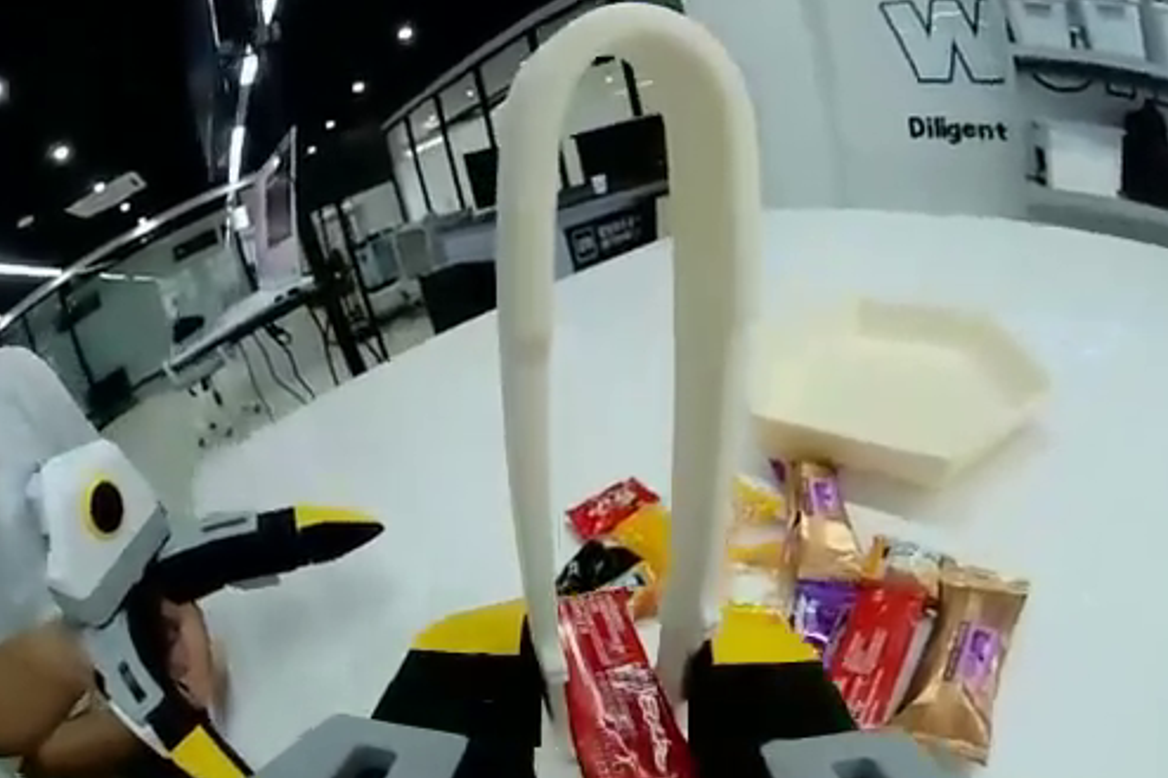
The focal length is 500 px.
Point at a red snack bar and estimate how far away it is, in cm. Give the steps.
Pixel: (589, 519)
Edge pixels: (575, 528), (647, 487)
Apparent span = sqrt((647 - 575)^2 + (528 - 487)^2) = 83 px
Physical span: about 4.4 cm
Depth = focal length * physical span / apparent span = 500 * 4.4 / 83 = 26.5 cm
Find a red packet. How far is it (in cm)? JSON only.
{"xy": [627, 738], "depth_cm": 7.7}
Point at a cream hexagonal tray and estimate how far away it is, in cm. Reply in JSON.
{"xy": [904, 393], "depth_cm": 29.5}
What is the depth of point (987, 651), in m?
0.119
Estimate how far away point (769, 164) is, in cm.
233.8
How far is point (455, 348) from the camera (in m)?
0.605
